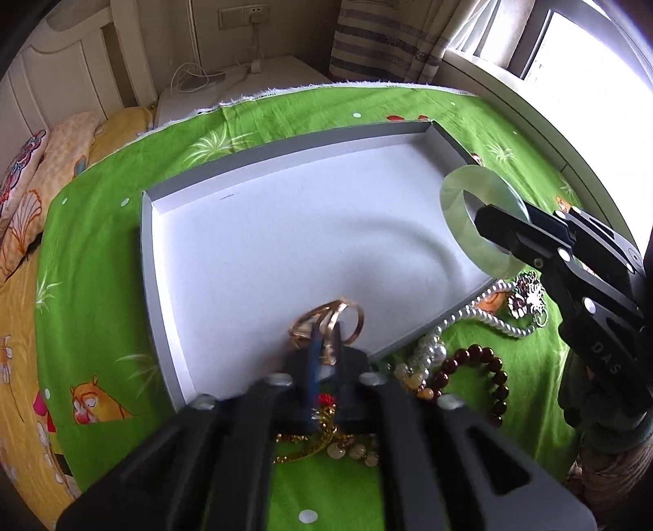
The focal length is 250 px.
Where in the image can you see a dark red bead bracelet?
(500, 392)

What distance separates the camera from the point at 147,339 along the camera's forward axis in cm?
13.5

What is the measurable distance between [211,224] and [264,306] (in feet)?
0.25

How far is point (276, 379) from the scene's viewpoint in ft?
0.26

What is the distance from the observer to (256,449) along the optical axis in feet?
0.16

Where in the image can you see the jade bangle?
(453,192)

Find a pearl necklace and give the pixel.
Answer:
[490, 315]

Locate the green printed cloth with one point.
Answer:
(102, 286)

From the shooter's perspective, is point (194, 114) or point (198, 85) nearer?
point (194, 114)

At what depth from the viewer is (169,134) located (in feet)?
0.74

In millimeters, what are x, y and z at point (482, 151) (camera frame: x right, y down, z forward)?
(213, -159, 266)

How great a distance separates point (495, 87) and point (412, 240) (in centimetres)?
51.2

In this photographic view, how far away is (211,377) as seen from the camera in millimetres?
131

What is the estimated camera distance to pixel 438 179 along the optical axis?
22.0cm

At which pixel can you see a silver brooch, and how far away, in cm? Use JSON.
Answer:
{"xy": [529, 294], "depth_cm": 16.5}

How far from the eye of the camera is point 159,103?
0.53m

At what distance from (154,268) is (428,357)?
0.18 metres

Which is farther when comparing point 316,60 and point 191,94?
point 316,60

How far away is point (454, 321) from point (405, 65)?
0.73 meters

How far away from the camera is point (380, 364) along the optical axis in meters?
0.14

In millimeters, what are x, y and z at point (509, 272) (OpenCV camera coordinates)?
(107, 2, 118)

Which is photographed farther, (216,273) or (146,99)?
(146,99)
